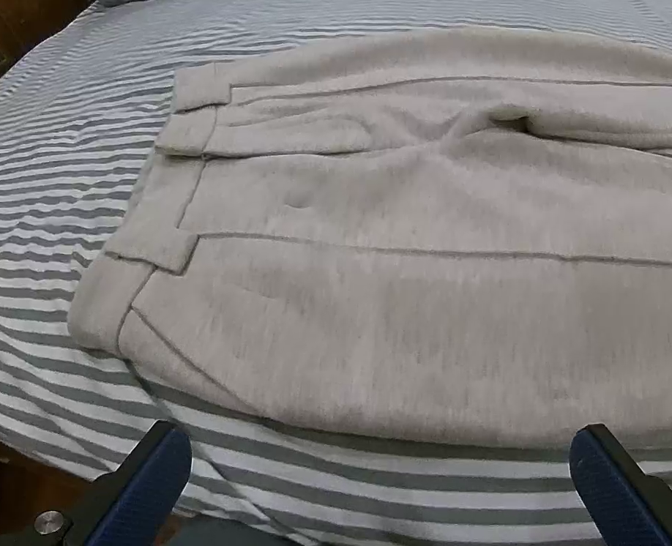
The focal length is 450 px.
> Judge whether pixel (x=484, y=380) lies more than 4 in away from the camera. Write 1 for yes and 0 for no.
1
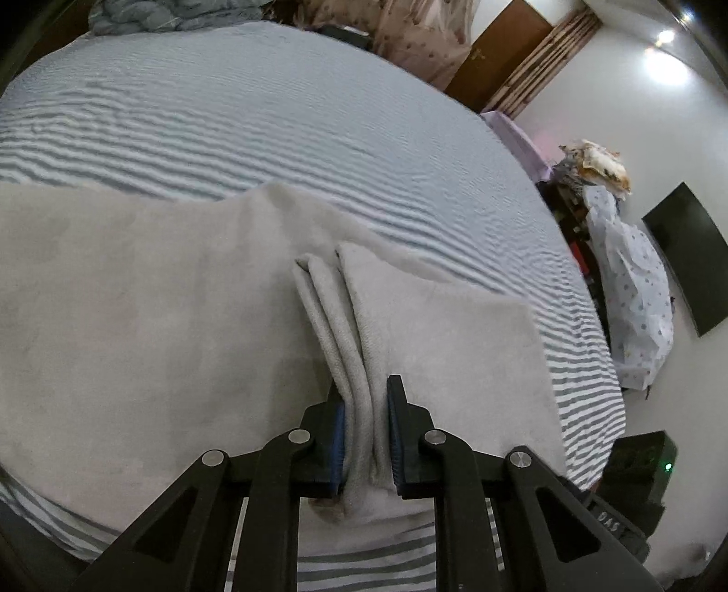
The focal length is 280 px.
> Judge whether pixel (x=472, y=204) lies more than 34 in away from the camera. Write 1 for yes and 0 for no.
0
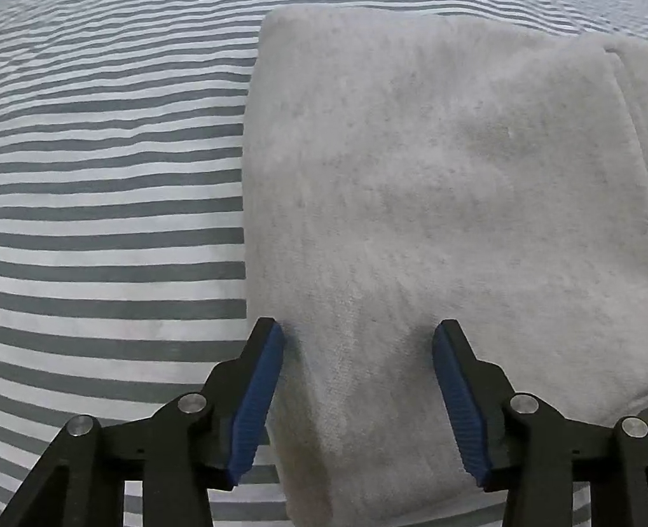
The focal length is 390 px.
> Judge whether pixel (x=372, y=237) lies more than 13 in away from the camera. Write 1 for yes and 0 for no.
0
